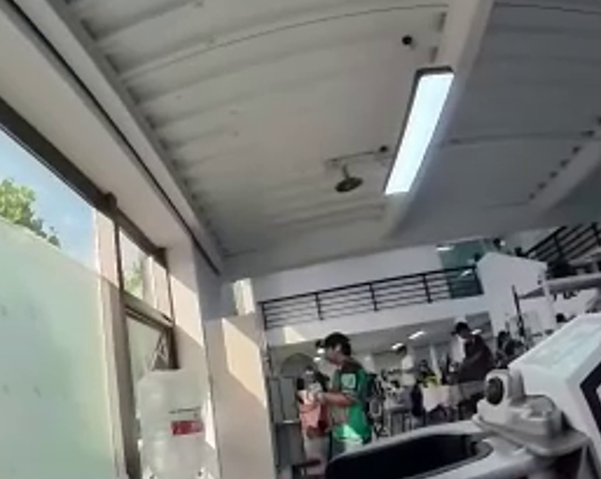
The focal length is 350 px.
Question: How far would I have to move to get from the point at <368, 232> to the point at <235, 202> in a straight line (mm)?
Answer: 1660 millimetres

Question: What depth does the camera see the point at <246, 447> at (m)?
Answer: 2.254 metres

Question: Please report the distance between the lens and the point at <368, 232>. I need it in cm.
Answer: 426.4 centimetres

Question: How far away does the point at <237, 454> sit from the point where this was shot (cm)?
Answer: 222.9 centimetres

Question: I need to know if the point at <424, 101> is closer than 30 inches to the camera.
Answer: no

